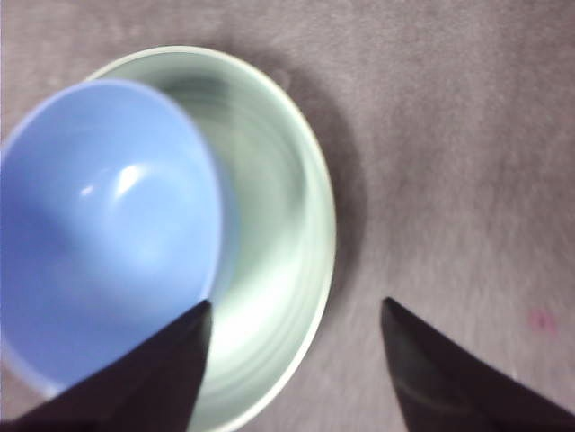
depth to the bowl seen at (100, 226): 9.6 in
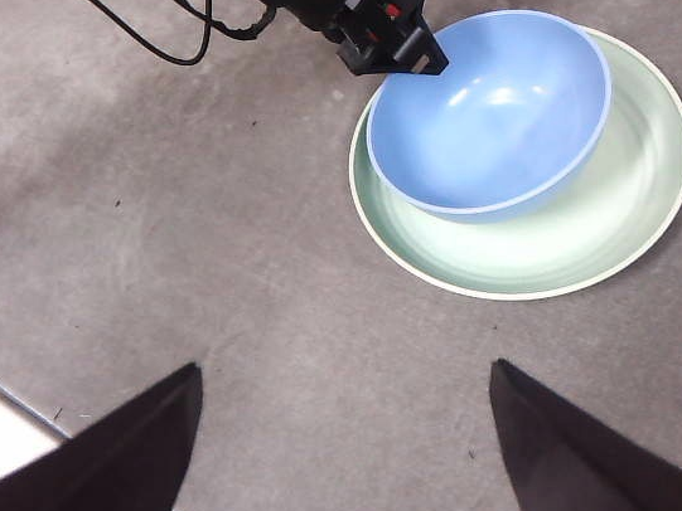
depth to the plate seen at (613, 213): 13.0 in
